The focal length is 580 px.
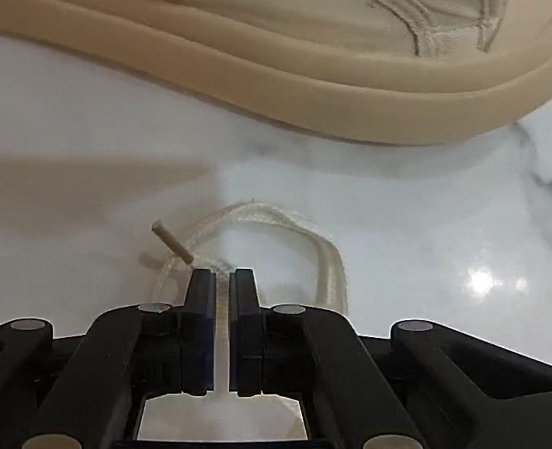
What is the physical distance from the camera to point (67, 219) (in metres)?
0.173

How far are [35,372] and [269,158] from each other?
0.121 m

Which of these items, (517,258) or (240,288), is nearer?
(240,288)

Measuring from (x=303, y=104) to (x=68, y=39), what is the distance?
71 millimetres

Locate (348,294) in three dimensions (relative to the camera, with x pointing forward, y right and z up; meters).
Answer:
(0.193, 0.024, -0.024)

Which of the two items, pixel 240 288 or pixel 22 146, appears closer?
pixel 240 288

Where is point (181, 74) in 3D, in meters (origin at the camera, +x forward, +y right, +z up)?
(0.161, -0.027, 0.043)

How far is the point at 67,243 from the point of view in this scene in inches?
6.83

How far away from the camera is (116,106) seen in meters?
0.177

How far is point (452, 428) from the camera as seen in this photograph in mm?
70

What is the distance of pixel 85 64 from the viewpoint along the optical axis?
0.175 meters

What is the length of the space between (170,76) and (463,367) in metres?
0.118

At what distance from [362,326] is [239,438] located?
0.183 ft

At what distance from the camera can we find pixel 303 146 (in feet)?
0.631

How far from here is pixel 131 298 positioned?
0.178 metres

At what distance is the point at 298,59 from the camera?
14.6 centimetres

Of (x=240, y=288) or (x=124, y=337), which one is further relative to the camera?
(x=240, y=288)
